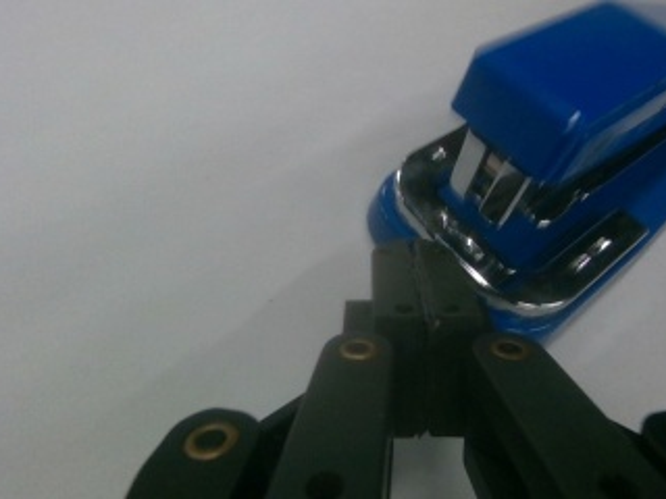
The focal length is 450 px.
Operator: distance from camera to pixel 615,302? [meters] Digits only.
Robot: 0.11
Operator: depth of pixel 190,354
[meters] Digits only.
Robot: 0.10
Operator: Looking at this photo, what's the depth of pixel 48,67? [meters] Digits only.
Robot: 0.14
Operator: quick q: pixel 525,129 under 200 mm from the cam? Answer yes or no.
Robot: Yes
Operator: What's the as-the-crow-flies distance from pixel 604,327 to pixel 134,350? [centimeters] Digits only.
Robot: 11
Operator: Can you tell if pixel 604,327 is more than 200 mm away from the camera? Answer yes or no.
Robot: No
